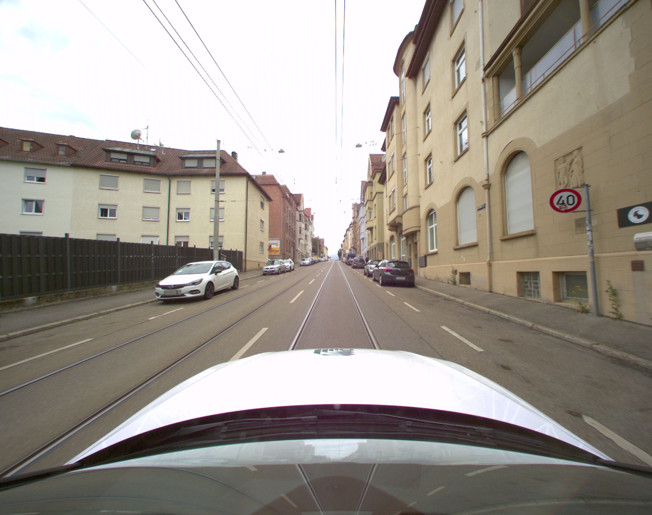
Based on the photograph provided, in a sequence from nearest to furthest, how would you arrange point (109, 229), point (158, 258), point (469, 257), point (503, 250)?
point (503, 250)
point (469, 257)
point (158, 258)
point (109, 229)

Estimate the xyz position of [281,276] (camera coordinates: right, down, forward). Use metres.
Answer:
(-3.94, 1.64, 19.56)

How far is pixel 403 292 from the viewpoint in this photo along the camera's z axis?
10887mm

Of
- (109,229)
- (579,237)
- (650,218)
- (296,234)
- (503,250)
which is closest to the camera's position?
(650,218)

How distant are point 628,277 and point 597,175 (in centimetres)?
233

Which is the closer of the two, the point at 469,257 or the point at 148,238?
the point at 469,257

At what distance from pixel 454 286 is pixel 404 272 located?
2469mm

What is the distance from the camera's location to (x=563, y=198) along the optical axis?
5.80m

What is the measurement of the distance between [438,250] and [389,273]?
366 centimetres

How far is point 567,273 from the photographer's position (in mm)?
6447

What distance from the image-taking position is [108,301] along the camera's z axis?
28.6 ft

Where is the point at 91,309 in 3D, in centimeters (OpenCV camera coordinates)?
(-717, 159, 732)

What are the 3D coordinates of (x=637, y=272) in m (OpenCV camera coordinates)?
(6.01, 0.31, 4.77)

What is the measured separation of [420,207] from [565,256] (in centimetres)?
1144

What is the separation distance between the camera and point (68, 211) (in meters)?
22.2

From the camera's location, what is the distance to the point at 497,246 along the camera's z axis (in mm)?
9055

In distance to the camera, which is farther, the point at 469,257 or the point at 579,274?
the point at 469,257

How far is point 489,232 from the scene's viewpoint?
30.7 ft

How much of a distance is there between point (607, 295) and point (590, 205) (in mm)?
2069

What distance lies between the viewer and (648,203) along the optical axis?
4691 millimetres

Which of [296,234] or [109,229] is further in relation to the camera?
[296,234]

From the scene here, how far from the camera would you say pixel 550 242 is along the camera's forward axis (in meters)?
6.78

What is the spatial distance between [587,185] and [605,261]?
1732 mm
